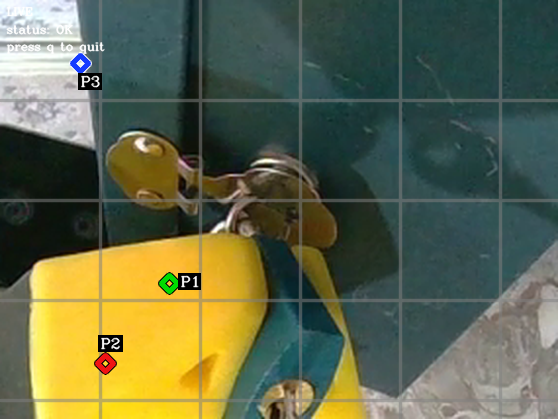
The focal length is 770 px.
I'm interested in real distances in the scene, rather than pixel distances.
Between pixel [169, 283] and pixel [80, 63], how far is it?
31.2 in
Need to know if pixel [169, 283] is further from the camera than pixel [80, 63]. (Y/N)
N
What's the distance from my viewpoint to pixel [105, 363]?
3.8 in
